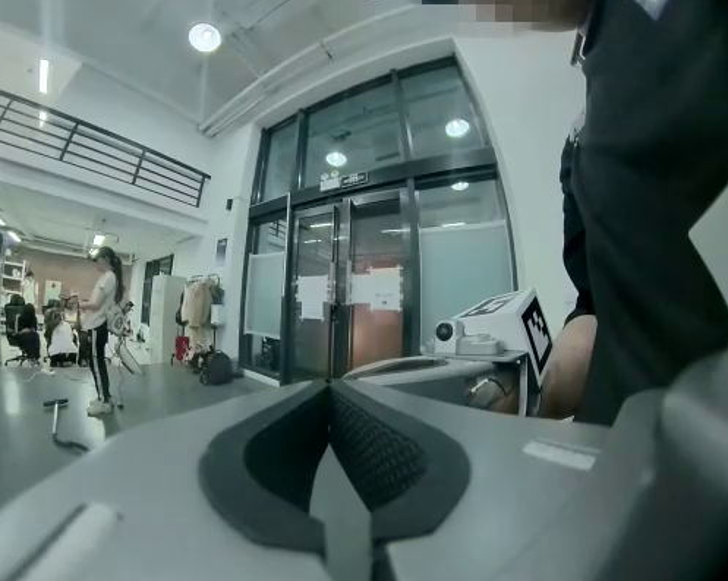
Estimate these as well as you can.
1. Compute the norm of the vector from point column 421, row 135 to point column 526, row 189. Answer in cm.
140.1 cm.
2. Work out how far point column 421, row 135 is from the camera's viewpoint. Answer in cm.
231.5 cm.
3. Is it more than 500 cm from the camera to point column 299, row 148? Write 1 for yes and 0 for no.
0
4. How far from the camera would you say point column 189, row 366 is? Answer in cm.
277.6 cm.
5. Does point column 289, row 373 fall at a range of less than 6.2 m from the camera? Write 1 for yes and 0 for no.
1
